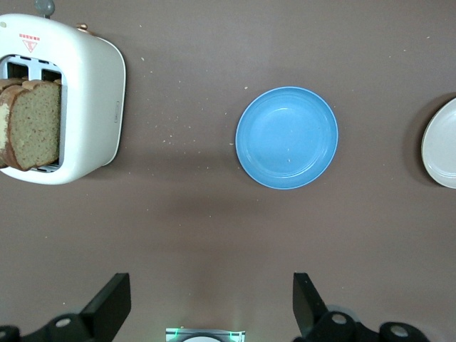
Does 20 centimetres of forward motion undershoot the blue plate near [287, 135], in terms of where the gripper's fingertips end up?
yes

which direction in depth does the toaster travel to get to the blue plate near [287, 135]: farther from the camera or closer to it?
farther

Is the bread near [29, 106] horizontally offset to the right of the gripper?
no

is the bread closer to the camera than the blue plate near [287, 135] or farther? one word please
closer

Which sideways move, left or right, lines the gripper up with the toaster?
left

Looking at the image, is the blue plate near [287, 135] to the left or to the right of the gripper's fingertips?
right

